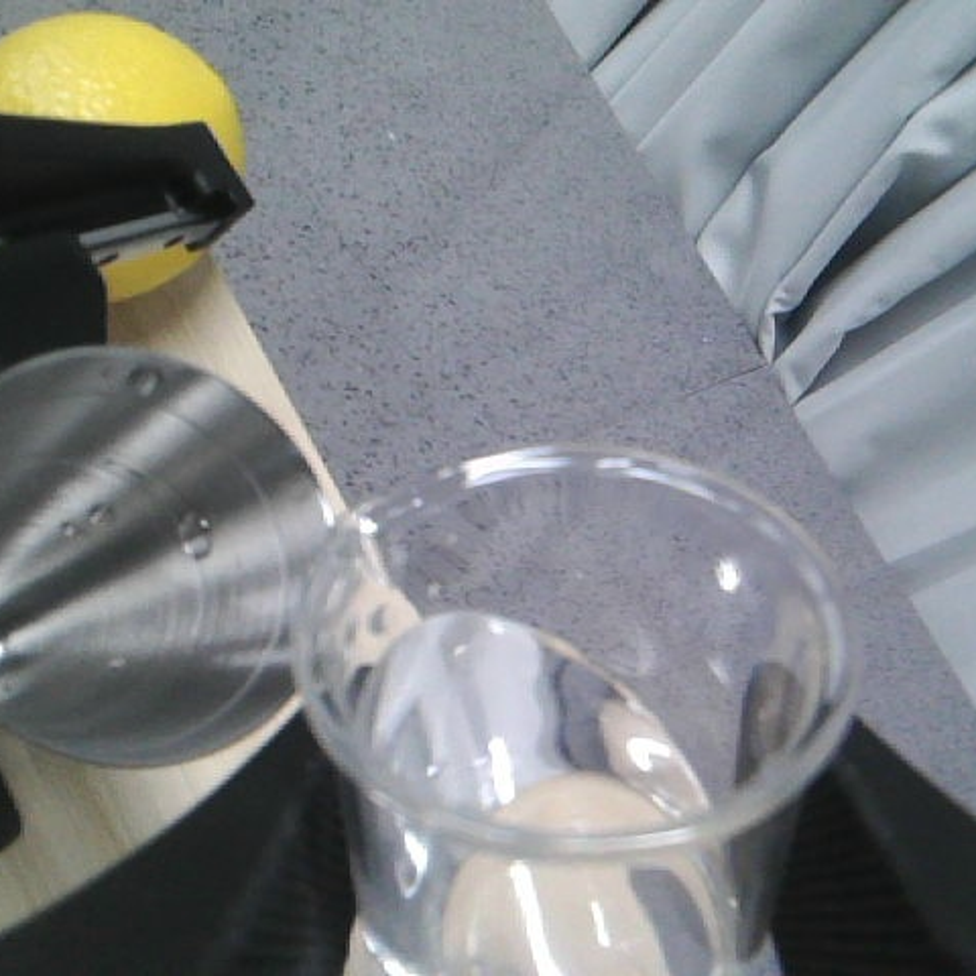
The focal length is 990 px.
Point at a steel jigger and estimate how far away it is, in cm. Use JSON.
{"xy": [116, 550], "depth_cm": 12.0}
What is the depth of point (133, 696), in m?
0.113
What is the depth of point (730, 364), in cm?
54.0
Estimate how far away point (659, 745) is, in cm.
10.8
